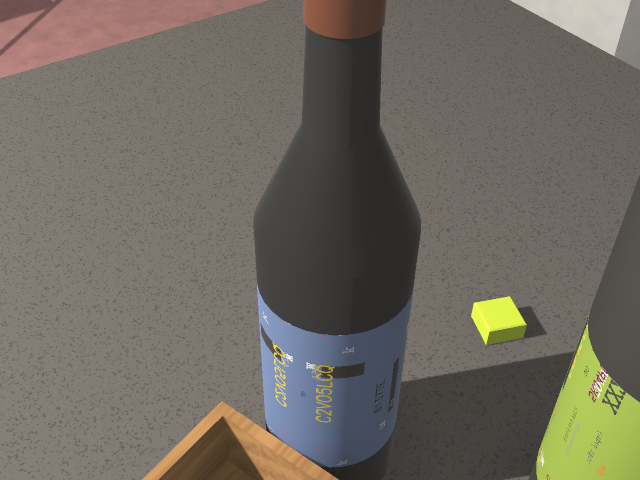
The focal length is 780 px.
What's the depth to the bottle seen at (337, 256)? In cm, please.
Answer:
32.4
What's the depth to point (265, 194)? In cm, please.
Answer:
34.6
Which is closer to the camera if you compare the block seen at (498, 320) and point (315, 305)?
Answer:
point (315, 305)
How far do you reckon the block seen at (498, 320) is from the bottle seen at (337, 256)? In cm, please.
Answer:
24.8
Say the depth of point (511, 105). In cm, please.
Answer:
76.4
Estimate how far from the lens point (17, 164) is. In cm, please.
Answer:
68.6
